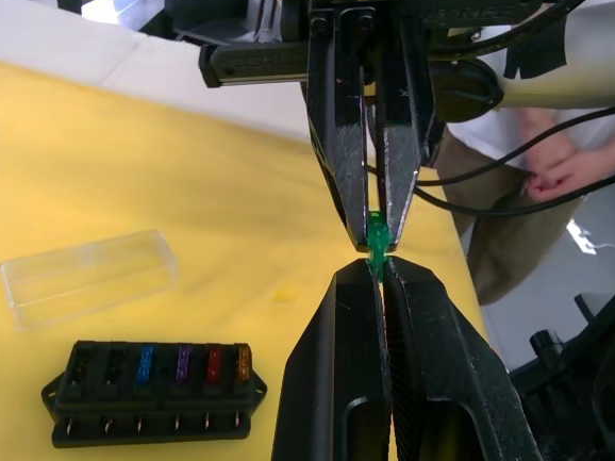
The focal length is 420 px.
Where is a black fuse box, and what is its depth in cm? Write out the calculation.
Position in the image: (121, 393)
Opposite edges: (43, 396), (264, 384)
Apparent span = √((264 − 43)² + (396 − 384)²) = 221 px
True span ≈ 11.2 cm
Depth = focal length × true span ÷ apparent span = 420 × 11.2 ÷ 221 = 21.3 cm
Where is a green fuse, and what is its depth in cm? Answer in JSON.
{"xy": [377, 229], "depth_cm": 10.5}
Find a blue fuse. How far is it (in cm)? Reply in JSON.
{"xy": [148, 350], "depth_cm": 21.2}
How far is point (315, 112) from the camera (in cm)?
11.4
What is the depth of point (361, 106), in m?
0.11
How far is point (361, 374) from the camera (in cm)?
6.1
